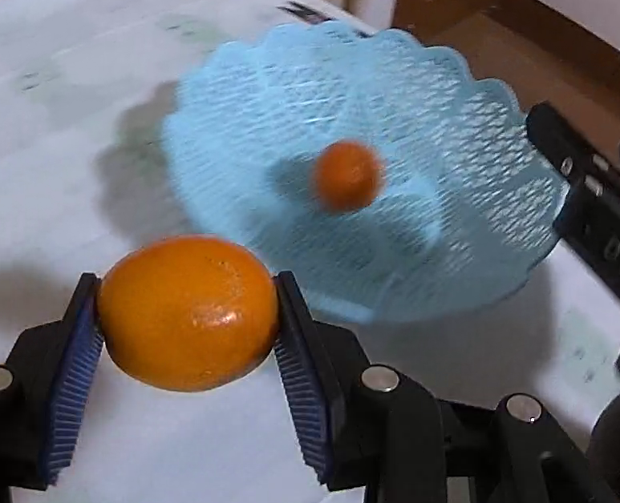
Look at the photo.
Compute the depth of the point at (x=175, y=2) in camera coordinates.
About 0.402 m.
How far away does the light blue lattice basket near (x=457, y=112) sit from the point where this was shot?
Maybe 0.309 m.
Which of the large orange near (x=190, y=312) and the bench near (x=0, y=144) is at the front, depth-wise?
That would be the large orange.
Is the point at (x=486, y=315) or the point at (x=224, y=23) the nearer one?
It's the point at (x=486, y=315).
In three-dimensional space, how far apart are the large orange near (x=190, y=312) and the light blue lattice basket near (x=457, y=112)?
Estimated: 0.265 m.
What distance separates the point at (x=192, y=174) from the camera?
Depth: 0.227 m.
quick q: the point at (x=241, y=119) farther from cam than the point at (x=28, y=318)? Return a boolean.
true
I'd like the distance from the camera to the point at (x=390, y=349).
About 0.241 m from the camera.
